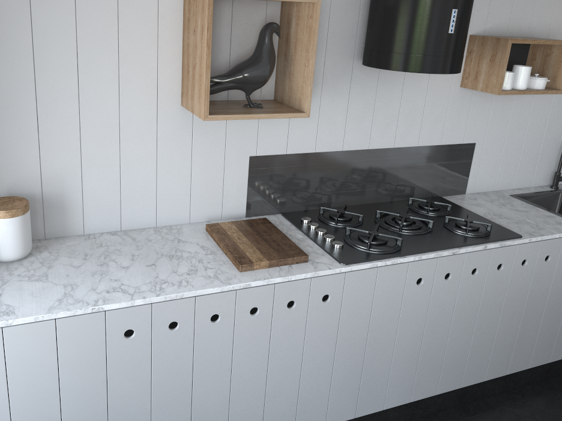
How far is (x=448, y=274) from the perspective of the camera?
3.23m

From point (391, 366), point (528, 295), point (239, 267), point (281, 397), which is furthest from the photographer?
point (528, 295)

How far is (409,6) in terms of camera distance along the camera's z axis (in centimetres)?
207

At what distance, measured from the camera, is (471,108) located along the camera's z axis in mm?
2863

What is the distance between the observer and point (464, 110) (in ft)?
9.34

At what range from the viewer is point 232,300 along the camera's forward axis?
1.92 metres

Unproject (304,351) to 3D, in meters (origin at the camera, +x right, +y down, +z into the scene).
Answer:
(0.09, 0.56, 2.16)

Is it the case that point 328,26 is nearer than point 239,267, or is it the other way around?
point 239,267

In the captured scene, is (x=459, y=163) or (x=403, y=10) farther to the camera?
(x=459, y=163)

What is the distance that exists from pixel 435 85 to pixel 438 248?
0.88m

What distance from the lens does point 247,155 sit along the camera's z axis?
7.78ft

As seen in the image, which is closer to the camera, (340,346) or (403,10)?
(403,10)

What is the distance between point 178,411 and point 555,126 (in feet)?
8.64

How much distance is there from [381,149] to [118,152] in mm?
1305

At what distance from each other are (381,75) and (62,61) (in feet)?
4.74

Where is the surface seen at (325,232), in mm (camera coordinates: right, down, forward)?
(195, 95, 2357)

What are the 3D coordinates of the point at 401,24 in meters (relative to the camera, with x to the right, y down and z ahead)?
(0.47, -0.74, 2.10)

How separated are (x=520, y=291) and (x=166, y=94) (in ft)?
6.21

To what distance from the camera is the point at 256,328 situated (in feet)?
6.60

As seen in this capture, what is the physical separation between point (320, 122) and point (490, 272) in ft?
3.37

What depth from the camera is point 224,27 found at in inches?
83.1

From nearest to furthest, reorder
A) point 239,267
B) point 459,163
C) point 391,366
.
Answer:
point 239,267
point 391,366
point 459,163

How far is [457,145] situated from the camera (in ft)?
9.56
